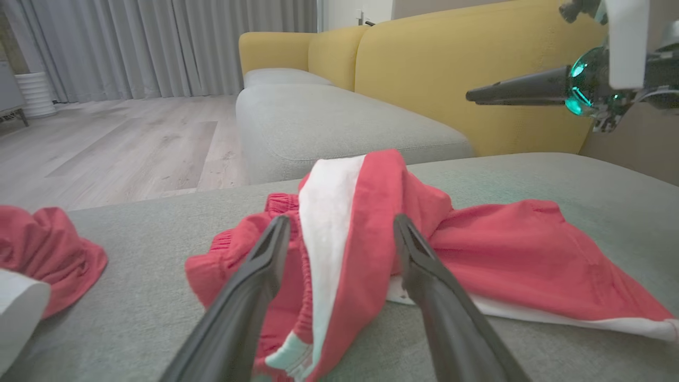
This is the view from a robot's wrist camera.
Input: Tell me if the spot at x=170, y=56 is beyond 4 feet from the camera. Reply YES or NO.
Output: YES
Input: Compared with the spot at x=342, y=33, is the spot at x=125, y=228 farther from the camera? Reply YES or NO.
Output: NO
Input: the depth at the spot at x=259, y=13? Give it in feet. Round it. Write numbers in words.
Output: ten feet
